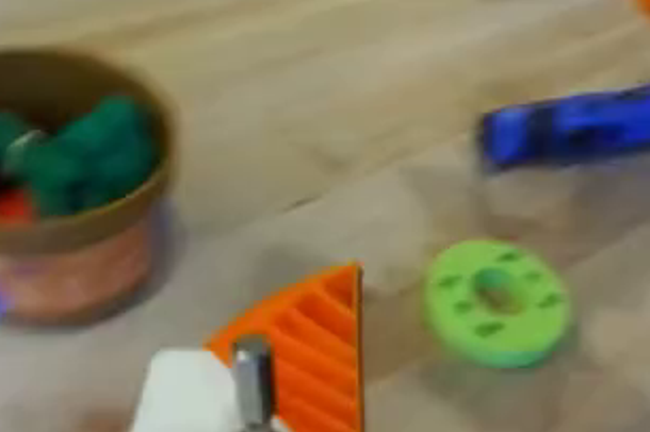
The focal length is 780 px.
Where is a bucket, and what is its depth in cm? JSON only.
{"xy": [58, 269], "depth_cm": 37.1}
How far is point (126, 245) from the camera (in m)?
0.387
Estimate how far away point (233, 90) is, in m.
0.587
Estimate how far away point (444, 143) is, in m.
0.590
